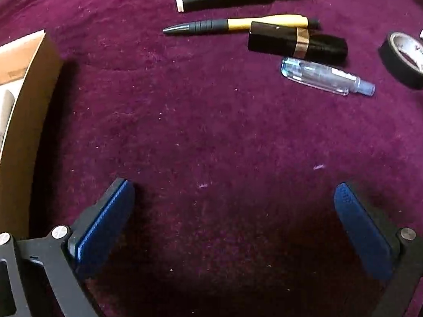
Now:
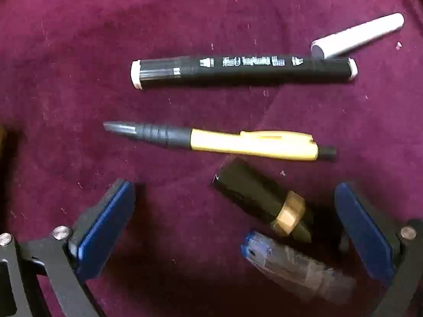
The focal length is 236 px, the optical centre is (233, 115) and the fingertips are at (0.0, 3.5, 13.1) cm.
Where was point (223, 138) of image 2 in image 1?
[247, 19]
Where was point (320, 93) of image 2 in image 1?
[299, 3]
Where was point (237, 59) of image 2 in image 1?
out of view
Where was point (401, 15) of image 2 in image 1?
out of view
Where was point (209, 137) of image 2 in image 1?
[240, 21]
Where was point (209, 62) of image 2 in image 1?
out of view
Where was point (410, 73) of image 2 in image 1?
out of view
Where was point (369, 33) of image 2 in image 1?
out of view
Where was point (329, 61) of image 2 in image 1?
out of view
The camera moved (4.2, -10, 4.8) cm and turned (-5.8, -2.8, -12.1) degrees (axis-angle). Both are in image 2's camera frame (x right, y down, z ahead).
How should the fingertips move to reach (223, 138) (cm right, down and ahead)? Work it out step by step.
Same point in image 1: (247, 19)
Lens distortion: small
Without the rotation = (247, 19) rotated by (5.8, 2.8, 12.1) degrees = (283, -4)
Shift in y = -4 - 138 = -142 px
Pixels from centre = -4 - 115 = -119 px
Depth = (focal length * move down - pixels from centre * move ahead) / shift = (236 * (-10) - (-119) * 4.8) / (-142) = (-2360 - (-571.2)) / (-142) = -1788.8 / (-142) = 12.6 cm
Right of the camera = (x - centre x) * depth / focal length = (223 - 233) * 12.6 / 236 = -0.5 cm
Down from the camera = (y - centre y) * depth / focal length = (138 - 115) * 12.6 / 236 = 1.2 cm
From the fingertips = (right, down, depth) - fingertips = (-0.5, 1.2, 12.6) - (0.0, 3.5, 13.1) = (-0.5, -2.3, -0.5) cm
Between the fingers? no
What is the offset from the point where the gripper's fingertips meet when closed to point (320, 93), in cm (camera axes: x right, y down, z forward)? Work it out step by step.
Same point in image 1: (299, 3)
Lens distortion: too large to triangulate
Depth by eye: about 14.6 cm
Right of the camera: about 5.7 cm
Down from the camera: about -1.4 cm
From the fingertips = (right, down, depth) - fingertips = (5.7, -1.4, 14.6) - (0.0, 3.5, 13.1) = (5.7, -4.9, 1.5) cm
Between the fingers? no
